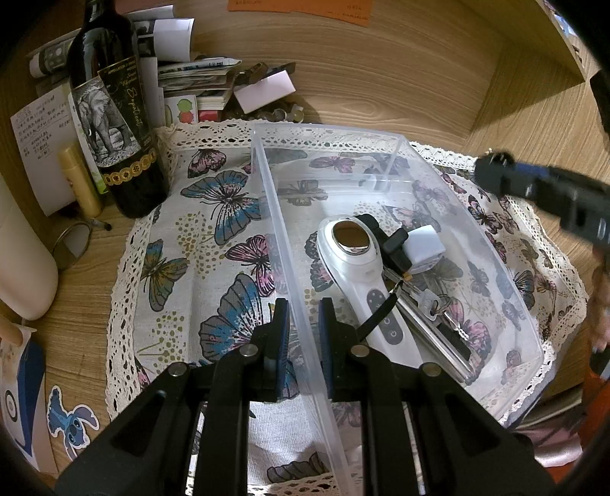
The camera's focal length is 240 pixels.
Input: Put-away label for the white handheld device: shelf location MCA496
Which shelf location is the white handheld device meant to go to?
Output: Shelf location MCA496
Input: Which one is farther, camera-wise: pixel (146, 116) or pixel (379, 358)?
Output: When pixel (146, 116) and pixel (379, 358) are compared by camera distance, the farther is pixel (146, 116).
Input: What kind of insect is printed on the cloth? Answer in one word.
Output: Butterfly
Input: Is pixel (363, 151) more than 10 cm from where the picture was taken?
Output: yes
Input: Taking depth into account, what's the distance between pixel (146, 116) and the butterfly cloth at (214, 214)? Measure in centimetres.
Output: The estimated distance from the butterfly cloth at (214, 214) to pixel (146, 116) is 12 cm.
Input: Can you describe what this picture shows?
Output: A black gripper reaches toward a clear plastic bin holding a white handheld device and other small items, set on a lace-edged cloth on a wooden surface with a dark bottle and papers nearby.
